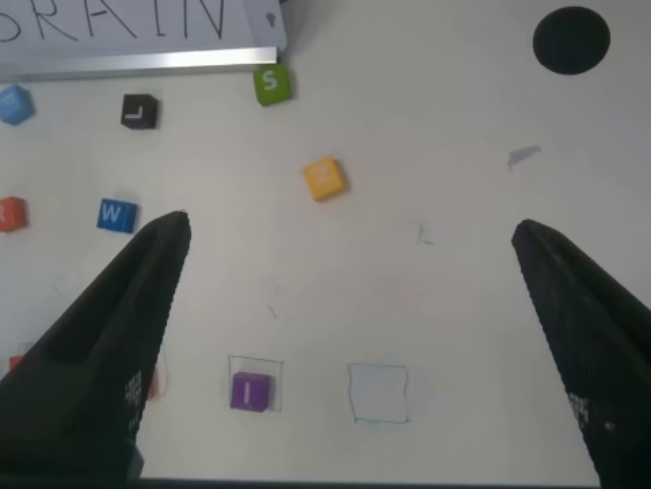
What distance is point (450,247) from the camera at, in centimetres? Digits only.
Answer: 37.4
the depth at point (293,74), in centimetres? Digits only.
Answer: 41.2
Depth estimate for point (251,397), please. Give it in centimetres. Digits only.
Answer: 37.7
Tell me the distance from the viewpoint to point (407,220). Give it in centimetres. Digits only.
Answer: 38.2
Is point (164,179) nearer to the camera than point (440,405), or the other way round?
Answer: point (440,405)
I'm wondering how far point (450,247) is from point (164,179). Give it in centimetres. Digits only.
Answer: 27.6
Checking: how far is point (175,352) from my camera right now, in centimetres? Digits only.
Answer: 40.9
